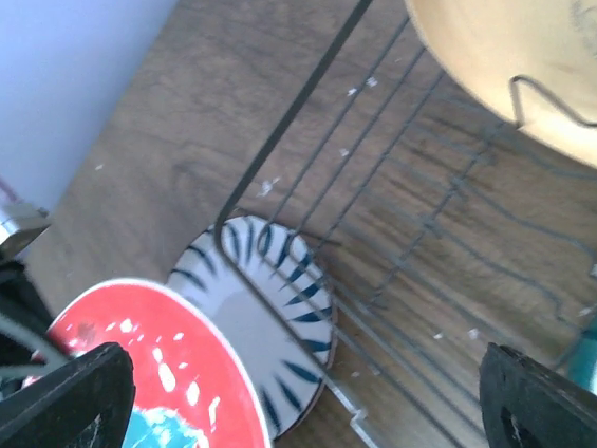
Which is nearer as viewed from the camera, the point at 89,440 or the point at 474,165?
the point at 89,440

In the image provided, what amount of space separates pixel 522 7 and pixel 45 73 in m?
0.63

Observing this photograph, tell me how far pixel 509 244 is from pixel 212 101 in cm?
36.0

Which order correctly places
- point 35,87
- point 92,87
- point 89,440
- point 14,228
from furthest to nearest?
point 92,87 > point 35,87 > point 14,228 > point 89,440

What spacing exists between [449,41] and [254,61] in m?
0.28

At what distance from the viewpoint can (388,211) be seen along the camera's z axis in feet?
1.08

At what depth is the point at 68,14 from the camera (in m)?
0.57

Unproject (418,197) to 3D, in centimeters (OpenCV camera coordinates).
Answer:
(9.4, -2.1, 32.0)

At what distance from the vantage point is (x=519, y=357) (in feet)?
0.27

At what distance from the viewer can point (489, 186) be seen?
0.960 feet

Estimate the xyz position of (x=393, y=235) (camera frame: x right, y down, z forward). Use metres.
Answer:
(0.074, 0.009, 0.323)

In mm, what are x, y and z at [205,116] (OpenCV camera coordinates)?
(-110, -128, 488)

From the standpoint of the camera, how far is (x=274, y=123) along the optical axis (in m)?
0.42

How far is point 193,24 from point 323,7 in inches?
8.44

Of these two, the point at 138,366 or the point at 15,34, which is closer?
the point at 138,366

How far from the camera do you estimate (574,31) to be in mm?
194

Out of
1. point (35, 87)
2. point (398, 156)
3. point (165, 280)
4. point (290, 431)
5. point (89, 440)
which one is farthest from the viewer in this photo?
point (35, 87)

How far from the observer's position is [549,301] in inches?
10.06

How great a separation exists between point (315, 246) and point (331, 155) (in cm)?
8.4

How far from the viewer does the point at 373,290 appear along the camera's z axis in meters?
0.32

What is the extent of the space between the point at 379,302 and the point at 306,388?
8.6 centimetres

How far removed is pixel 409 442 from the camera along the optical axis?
279mm
